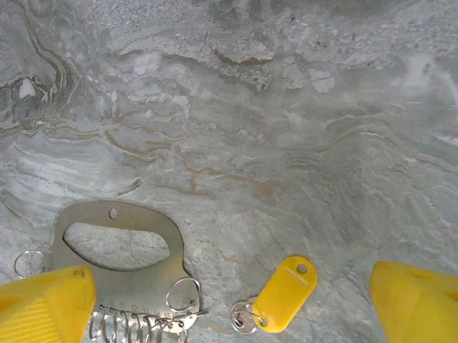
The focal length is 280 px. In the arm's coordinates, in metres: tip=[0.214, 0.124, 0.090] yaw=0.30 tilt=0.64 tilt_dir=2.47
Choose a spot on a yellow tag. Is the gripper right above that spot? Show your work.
Yellow tag: at (293, 281)
Going straight down, the gripper lands at: (282, 240)
Error right in the image ≈ 0.006 m
Error up in the image ≈ -0.023 m
Image right, in the arm's axes = (cos(yaw), sin(yaw)) = (cos(0.30), sin(0.30)) = (0.955, 0.296)
Image up, in the arm's axes = (-sin(yaw), cos(yaw)) = (-0.296, 0.955)
Move = error right × image right + error up × image up = 0.006 × (0.955, 0.296) + (-0.023) × (-0.296, 0.955) = (0.013, -0.020) m
Goal = tip + move = (0.214, 0.124) + (0.013, -0.020) = (0.227, 0.104) m
Distance to move = √(0.013² + (-0.020)²) = 0.024 m
Lined up (within 0.02 m)? 0.024 ≥ 0.02, so no
